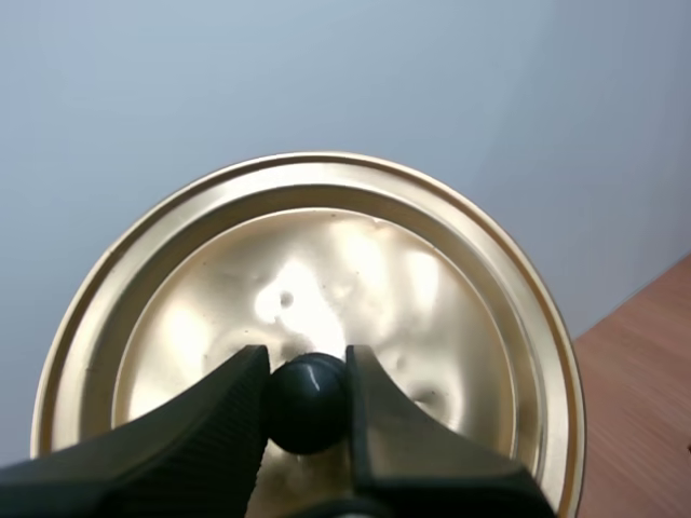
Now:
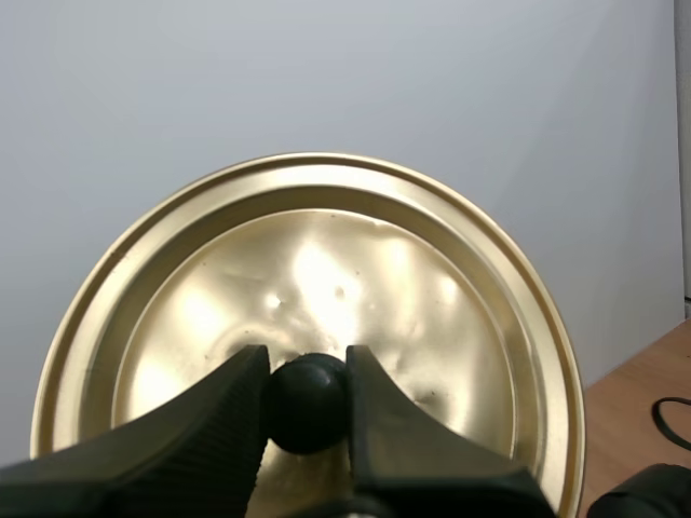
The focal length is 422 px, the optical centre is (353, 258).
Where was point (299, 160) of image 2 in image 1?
moved
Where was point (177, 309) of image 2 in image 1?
moved
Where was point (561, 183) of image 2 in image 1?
[610, 31]
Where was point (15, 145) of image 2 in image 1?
out of view
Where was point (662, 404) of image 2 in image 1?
out of view
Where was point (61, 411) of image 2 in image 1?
moved
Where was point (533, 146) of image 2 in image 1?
out of view
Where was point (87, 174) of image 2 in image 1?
out of view
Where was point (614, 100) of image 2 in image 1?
out of view
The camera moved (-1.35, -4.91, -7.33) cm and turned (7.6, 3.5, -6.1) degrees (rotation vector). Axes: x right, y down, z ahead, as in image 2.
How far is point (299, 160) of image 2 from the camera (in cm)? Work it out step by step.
Same point in image 1: it moved, so can't triangulate
Estimated depth ≈ 15.8 cm
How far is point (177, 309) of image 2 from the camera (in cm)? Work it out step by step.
Same point in image 1: it moved, so can't triangulate
Estimated depth ≈ 15.2 cm
